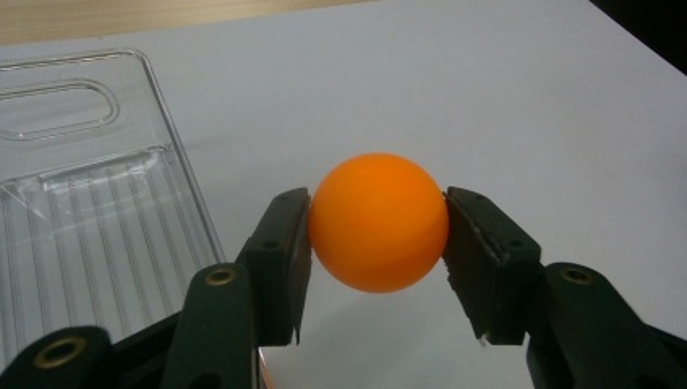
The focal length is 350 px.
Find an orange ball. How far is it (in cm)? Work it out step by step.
Location: (378, 218)
Edge pixels: (378, 153), (378, 290)
Size in the image = 290 - 153 = 137 px
Physical size ≈ 3.4 cm
Depth = focal length × physical size / size in the image = 350 × 3.4 / 137 = 8.7 cm
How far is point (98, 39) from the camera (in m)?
0.262
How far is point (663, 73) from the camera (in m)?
0.424
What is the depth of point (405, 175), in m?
0.087
